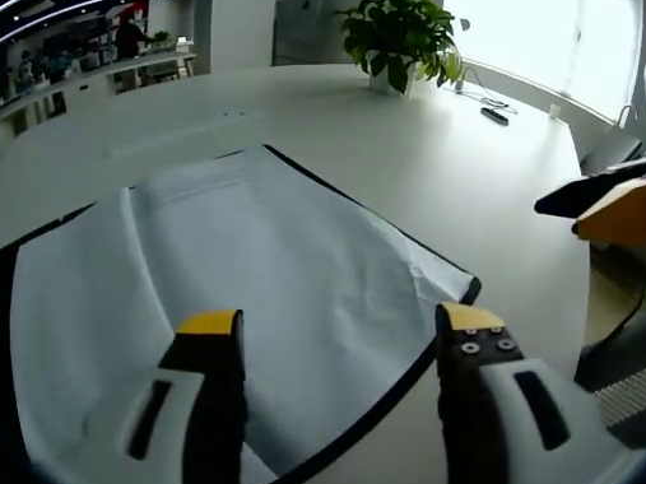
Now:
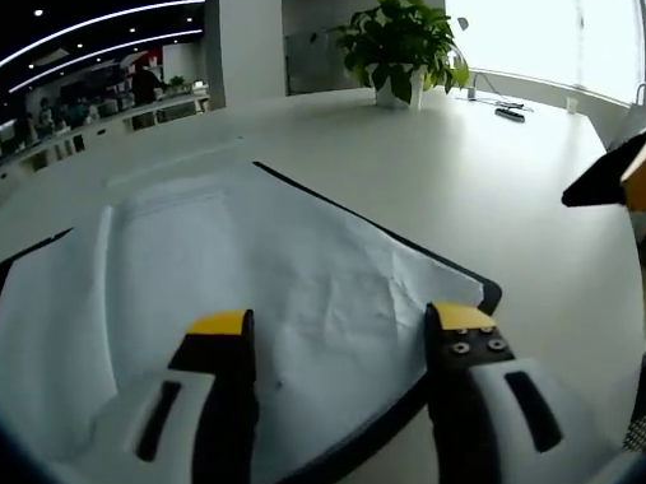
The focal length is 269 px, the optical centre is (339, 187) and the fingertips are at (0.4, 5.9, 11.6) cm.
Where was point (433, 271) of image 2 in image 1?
[433, 266]
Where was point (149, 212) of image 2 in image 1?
[176, 198]
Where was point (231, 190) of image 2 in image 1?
[252, 178]
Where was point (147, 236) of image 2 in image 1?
[177, 224]
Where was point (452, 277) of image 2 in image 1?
[447, 270]
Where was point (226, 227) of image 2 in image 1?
[252, 216]
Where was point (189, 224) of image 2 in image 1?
[217, 212]
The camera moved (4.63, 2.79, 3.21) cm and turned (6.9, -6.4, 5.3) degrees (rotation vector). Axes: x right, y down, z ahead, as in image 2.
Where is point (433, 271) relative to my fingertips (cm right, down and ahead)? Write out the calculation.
In image 1: (433, 266)
Lens distortion: too large to triangulate
Depth by eye ≈ 14.0 cm
Right of the camera ≈ 5.3 cm
Down from the camera ≈ 4.8 cm
Offset = (right, down, depth) - fingertips = (5.3, 4.8, 14.0) - (0.4, 5.9, 11.6) = (4.9, -1.1, 2.4) cm
Between the fingers? no
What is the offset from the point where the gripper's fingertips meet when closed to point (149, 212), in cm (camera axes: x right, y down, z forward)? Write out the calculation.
In image 1: (176, 198)
Lens distortion: too large to triangulate
Depth by eye ≈ 20.5 cm
Right of the camera ≈ -17.8 cm
Down from the camera ≈ 2.3 cm
Offset = (right, down, depth) - fingertips = (-17.8, 2.3, 20.5) - (0.4, 5.9, 11.6) = (-18.2, -3.6, 8.9) cm
Between the fingers? no
